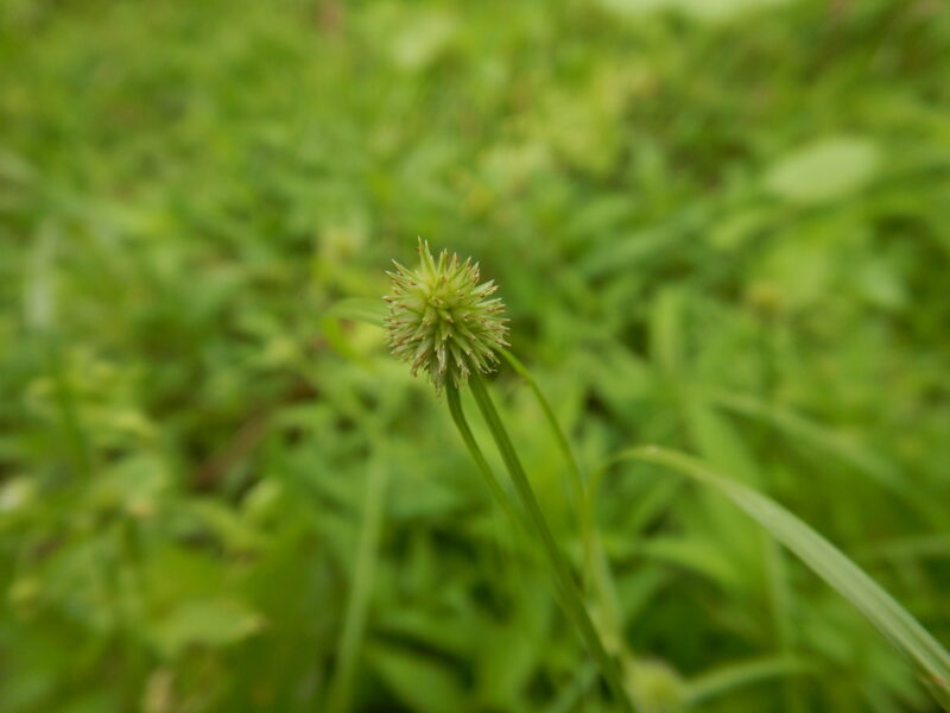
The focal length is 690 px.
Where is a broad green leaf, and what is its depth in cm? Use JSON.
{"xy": [823, 170], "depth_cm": 14.4}
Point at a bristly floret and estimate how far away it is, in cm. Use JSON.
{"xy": [444, 317], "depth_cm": 4.1}
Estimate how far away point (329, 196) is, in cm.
14.2
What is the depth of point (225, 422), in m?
0.125
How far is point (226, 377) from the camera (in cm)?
12.0
